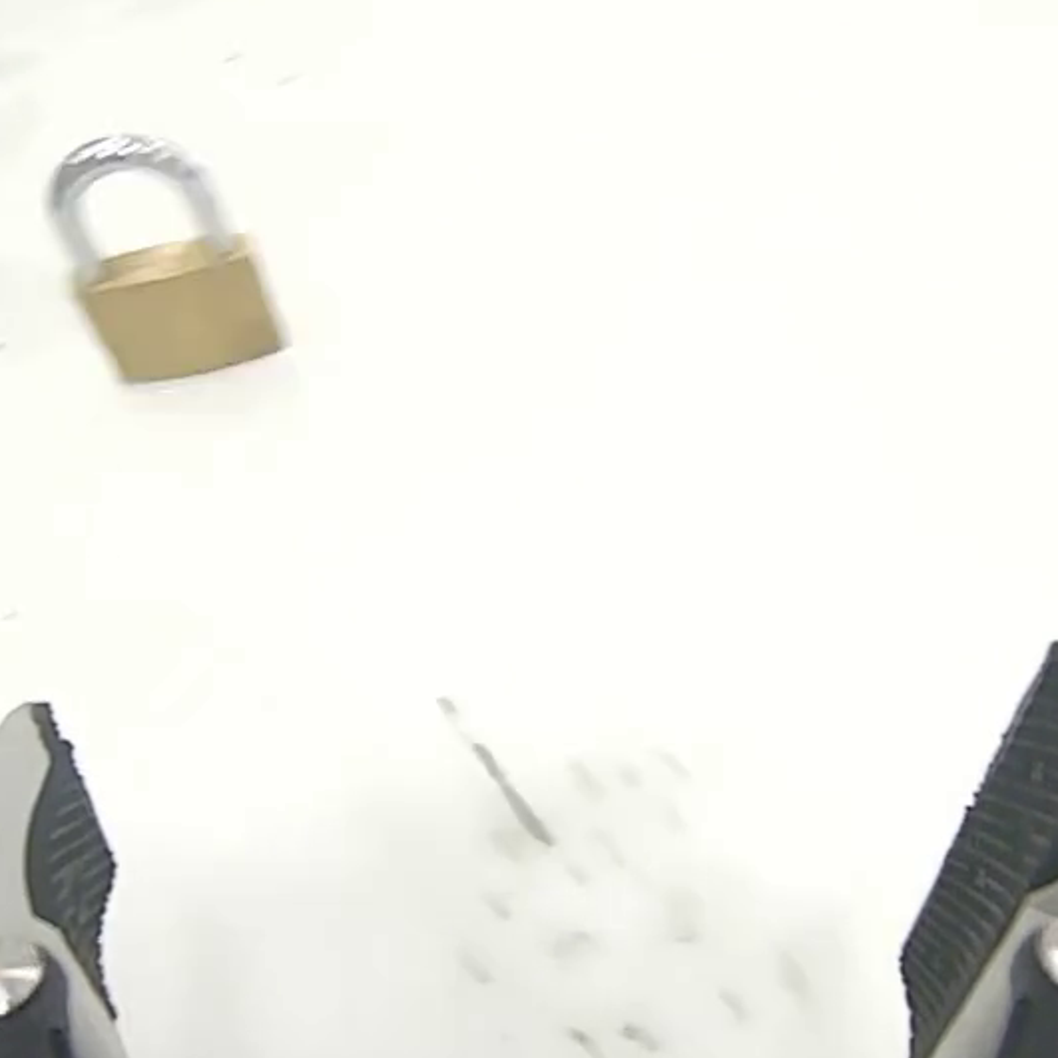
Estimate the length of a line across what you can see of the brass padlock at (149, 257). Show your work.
Physical size: about 4.0 cm
Endpoints: (74, 282), (229, 231)
Size in the image = sqrt((229 - 74)^2 + (282 - 231)^2) = 163 px
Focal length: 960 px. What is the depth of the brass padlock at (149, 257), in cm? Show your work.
Depth = focal length * physical size / size in the image = 960 * 4.0 / 163 = 23.6 cm
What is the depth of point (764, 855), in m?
0.187
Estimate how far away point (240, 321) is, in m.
0.241
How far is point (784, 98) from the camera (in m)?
0.278
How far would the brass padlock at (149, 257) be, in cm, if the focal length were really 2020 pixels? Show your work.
Depth = focal length * physical size / size in the image = 2020 * 4.0 / 163 = 49.6 cm
